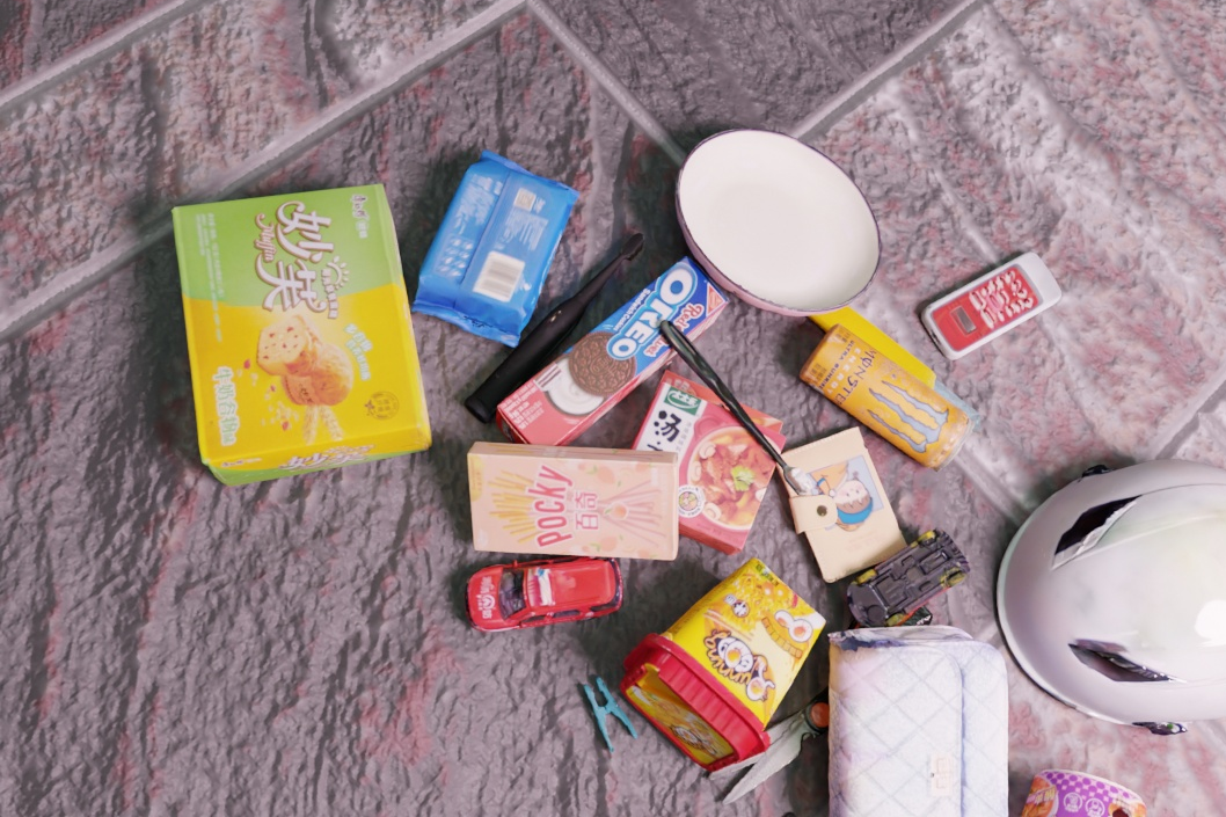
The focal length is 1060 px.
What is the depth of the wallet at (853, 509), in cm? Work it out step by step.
Edges: (811, 441), (863, 569)
True size ~ 11.6 cm
Apparent size = sqrt((863 - 811)**2 + (569 - 441)**2) = 138 px
Depth = focal length * true size / apparent size = 1060 * 11.6 / 138 = 89.1 cm
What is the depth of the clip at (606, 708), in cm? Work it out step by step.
Edges: (597, 675), (633, 738)
True size ~ 5.6 cm
Apparent size = sqrt((633 - 597)**2 + (738 - 675)**2) = 73 px
Depth = focal length * true size / apparent size = 1060 * 5.6 / 73 = 81.3 cm
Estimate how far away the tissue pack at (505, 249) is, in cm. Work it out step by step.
Edges: (525, 168), (462, 329)
True size ~ 14.2 cm
Apparent size = sqrt((525 - 462)**2 + (329 - 168)**2) = 173 px
Depth = focal length * true size / apparent size = 1060 * 14.2 / 173 = 87.0 cm
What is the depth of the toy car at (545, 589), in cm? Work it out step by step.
Edges: (467, 601), (623, 584)
True size ~ 12.0 cm
Apparent size = sqrt((623 - 467)**2 + (601 - 584)**2) = 157 px
Depth = focal length * true size / apparent size = 1060 * 12.0 / 157 = 81.0 cm
